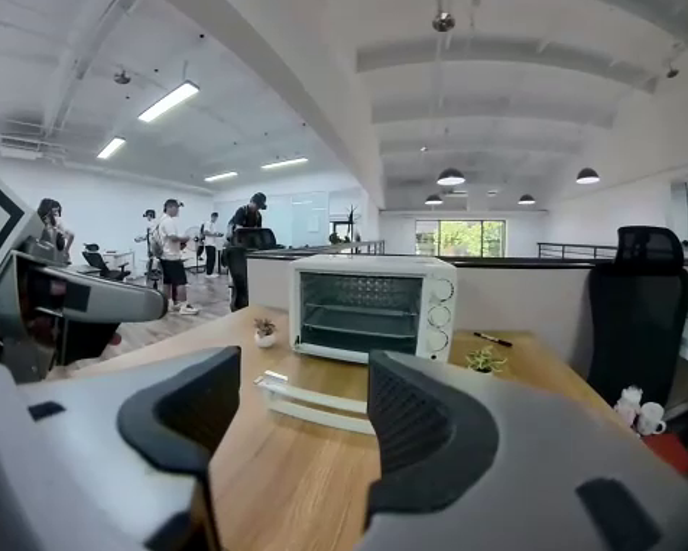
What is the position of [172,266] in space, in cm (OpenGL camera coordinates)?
(-245.4, 6.2, -256.1)

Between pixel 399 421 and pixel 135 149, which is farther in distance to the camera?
pixel 135 149

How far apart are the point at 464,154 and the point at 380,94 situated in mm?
2881

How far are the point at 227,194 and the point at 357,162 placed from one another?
13.826ft

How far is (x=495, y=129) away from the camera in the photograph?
142.95 inches

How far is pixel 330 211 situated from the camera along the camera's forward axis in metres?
5.18

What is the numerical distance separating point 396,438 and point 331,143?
2.59 meters

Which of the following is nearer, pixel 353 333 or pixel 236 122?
pixel 353 333

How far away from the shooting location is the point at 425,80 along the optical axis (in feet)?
8.57

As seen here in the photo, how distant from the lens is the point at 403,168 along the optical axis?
5266mm

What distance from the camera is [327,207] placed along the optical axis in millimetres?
5179

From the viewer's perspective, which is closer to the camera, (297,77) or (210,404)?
(210,404)

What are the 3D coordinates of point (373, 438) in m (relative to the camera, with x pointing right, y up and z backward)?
(0.059, -0.280, -0.341)

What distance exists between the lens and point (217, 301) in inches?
124.95

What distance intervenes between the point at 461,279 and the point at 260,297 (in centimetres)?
87.3

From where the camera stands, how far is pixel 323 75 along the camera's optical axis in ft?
4.79

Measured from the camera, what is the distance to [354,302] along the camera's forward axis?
81.3cm

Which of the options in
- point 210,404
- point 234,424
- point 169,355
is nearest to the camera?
point 210,404

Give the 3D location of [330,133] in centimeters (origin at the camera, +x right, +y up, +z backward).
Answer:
(-9.9, 142.3, -192.2)

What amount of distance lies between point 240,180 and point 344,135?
4360mm

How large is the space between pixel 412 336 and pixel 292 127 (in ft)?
16.36

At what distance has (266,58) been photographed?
2.734ft

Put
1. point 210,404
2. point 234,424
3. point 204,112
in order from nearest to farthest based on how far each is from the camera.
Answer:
point 210,404 → point 234,424 → point 204,112
